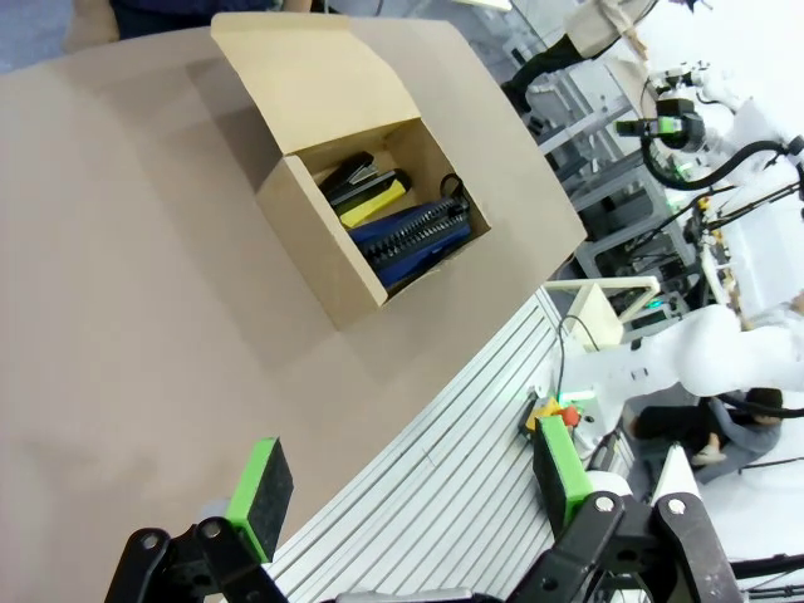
I need the width of the navy blue zippered fabric pouch. Tell me briefly.
Answer: Best guess: 0.075 m.
What is the distance between the camera and the slim yellow-and-black utility knife? Answer in a sentence.
Answer: I'd say 0.584 m.
Calculate the distance from the small black stapler at (344,172) to the slim yellow-and-black utility knife at (373,202). Tell me briefly.
Answer: Somewhere around 0.055 m.
I want to know how far the small black stapler is from the camera. Tell me briefly.
Answer: About 0.561 m from the camera.
